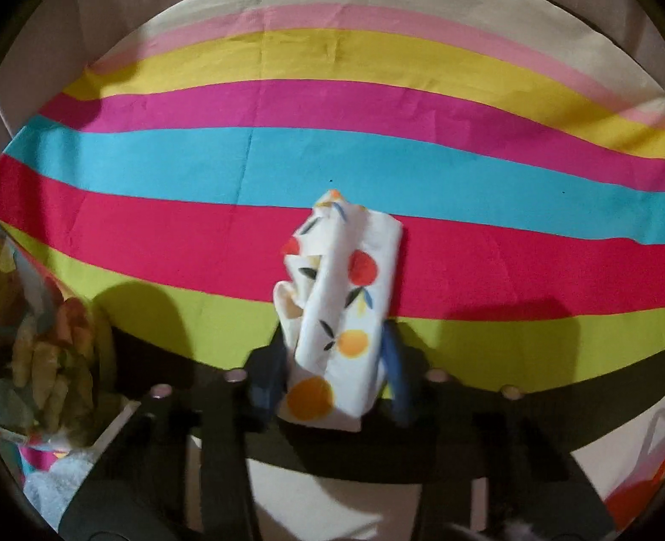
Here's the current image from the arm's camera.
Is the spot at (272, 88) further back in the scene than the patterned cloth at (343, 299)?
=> yes
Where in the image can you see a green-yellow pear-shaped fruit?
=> not in this picture
